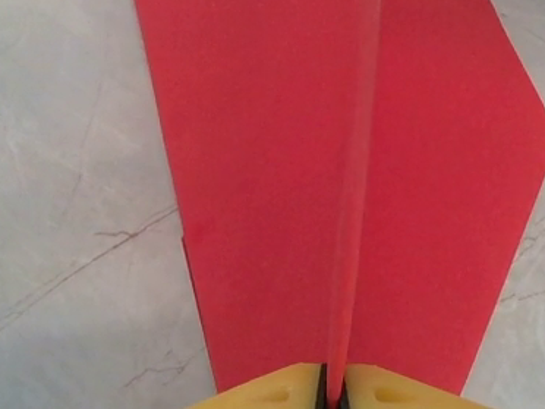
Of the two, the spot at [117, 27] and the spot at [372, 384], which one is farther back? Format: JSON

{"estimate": "spot at [117, 27]"}

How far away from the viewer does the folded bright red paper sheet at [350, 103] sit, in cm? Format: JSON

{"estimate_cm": 13.7}

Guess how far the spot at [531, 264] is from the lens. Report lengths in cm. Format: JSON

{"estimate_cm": 12.7}

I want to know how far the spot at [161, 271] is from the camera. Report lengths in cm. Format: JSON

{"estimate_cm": 12.2}

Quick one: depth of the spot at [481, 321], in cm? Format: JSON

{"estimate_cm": 12.2}

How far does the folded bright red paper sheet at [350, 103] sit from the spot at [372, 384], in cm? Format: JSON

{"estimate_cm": 7.5}

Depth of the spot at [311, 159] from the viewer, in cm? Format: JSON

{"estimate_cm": 13.1}

